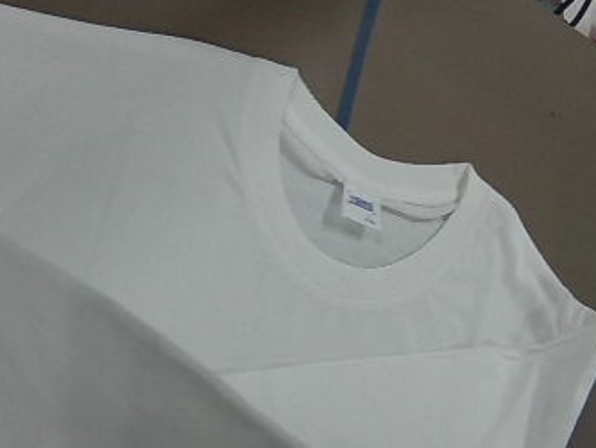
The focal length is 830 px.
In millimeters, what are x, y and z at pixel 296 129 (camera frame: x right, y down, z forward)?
(-1, -56, 492)

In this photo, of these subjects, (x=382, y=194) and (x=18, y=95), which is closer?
(x=18, y=95)

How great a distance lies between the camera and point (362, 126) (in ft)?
1.717

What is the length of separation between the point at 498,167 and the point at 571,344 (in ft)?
0.438

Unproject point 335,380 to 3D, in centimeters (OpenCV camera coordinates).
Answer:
(2.2, 9.2, 49.0)

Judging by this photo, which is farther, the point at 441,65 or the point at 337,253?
the point at 441,65

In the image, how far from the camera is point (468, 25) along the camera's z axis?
58.4 centimetres

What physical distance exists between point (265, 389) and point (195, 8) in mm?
215

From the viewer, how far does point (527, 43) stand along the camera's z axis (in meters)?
0.619

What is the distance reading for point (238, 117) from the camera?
0.471 meters

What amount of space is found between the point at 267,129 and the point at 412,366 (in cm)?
17.5

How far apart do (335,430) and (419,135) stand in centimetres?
19.9

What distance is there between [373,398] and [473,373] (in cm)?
8.6

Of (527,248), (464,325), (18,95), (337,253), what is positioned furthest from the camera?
(527,248)

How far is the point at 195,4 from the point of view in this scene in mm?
464

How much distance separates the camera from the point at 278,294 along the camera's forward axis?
18.73 inches

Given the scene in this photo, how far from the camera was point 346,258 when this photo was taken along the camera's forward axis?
0.505 meters

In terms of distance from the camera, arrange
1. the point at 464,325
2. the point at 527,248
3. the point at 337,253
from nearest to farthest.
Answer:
the point at 337,253 → the point at 464,325 → the point at 527,248

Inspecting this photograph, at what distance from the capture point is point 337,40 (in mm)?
517

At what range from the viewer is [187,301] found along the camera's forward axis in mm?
443

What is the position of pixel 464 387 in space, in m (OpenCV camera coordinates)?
(0.110, 0.108, 0.546)

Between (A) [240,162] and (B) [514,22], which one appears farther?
(B) [514,22]

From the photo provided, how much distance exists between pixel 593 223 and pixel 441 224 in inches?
6.52
